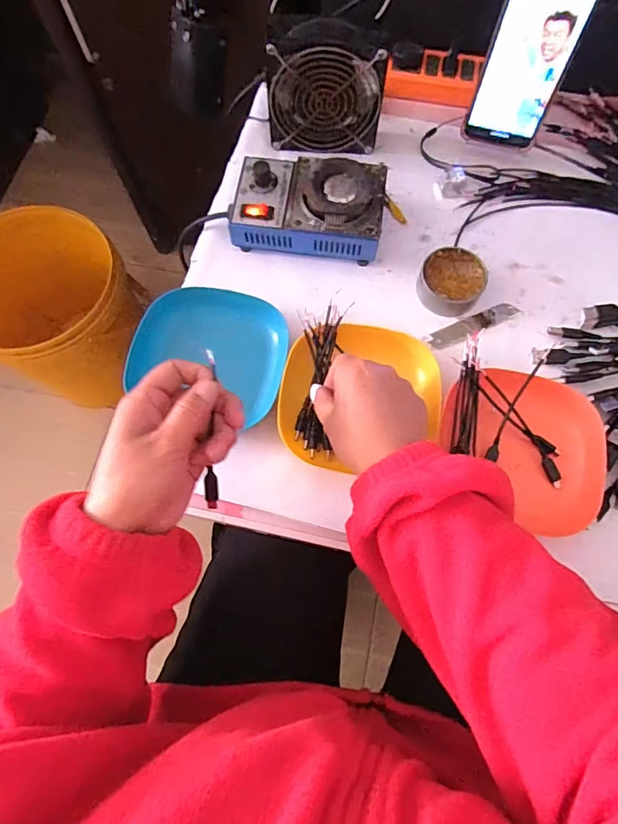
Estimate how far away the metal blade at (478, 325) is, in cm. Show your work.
Edge pixels: (430, 346), (513, 306)
Real span ~ 9.2 cm
Span in pixels = sqrt((513 - 430)**2 + (346 - 306)**2) = 92 px
Focal length ~ 480 px
Distance from the camera = focal length * real span / span in pixels = 480 * 9.2 / 92 = 48.0 cm
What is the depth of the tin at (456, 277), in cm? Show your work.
Edge pixels: (416, 281), (487, 281)
Real span ~ 7.1 cm
Span in pixels = 487 - 416 = 71 px
Distance from the camera = focal length * real span / span in pixels = 480 * 7.1 / 71 = 48.0 cm
